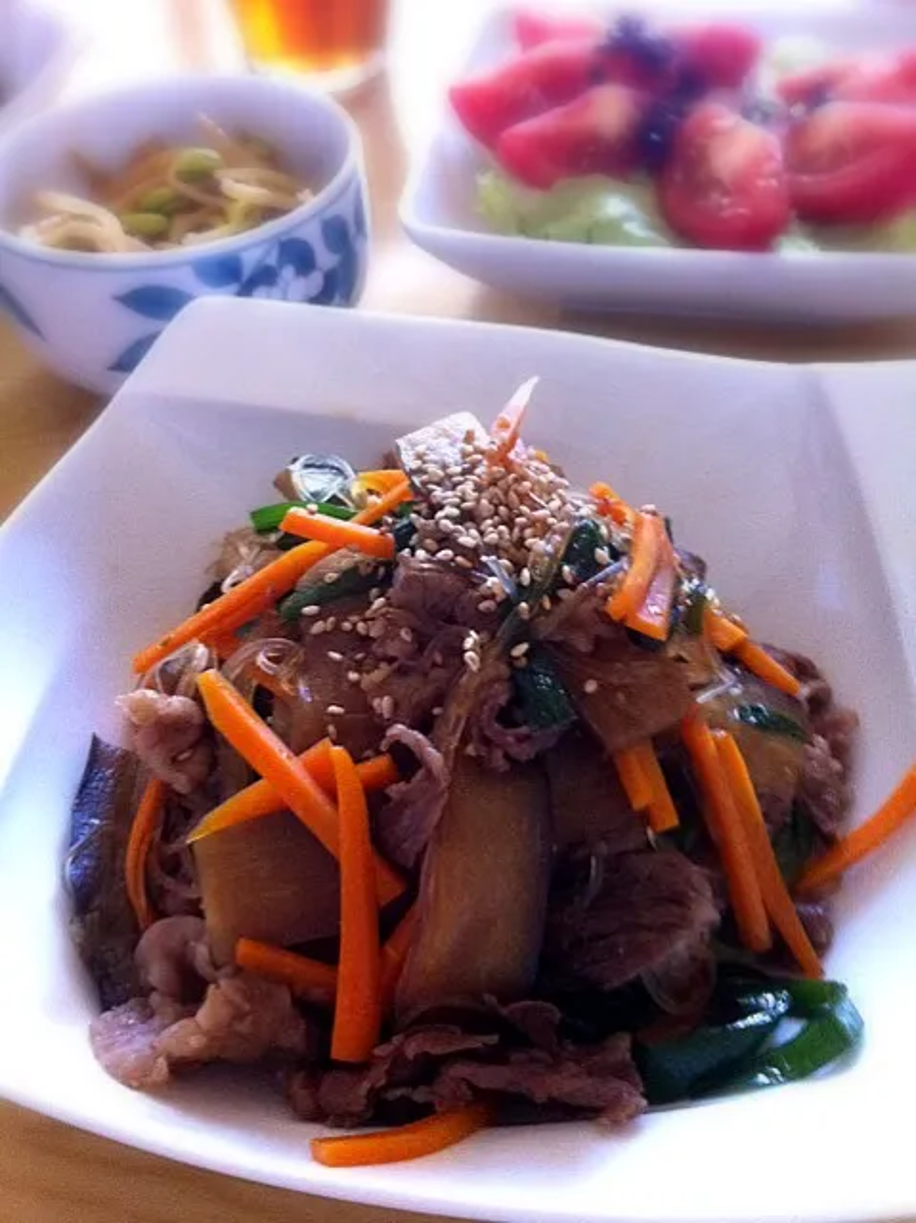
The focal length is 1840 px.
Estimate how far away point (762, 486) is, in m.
0.381
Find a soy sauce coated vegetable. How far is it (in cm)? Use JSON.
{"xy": [752, 1040], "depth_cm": 30.5}
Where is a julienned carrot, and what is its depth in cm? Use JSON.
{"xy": [354, 923], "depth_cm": 30.7}
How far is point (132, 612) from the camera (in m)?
0.373
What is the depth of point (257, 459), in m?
0.400
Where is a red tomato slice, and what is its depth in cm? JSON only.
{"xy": [524, 86], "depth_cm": 51.4}
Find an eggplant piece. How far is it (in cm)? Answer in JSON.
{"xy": [480, 891], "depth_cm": 30.6}
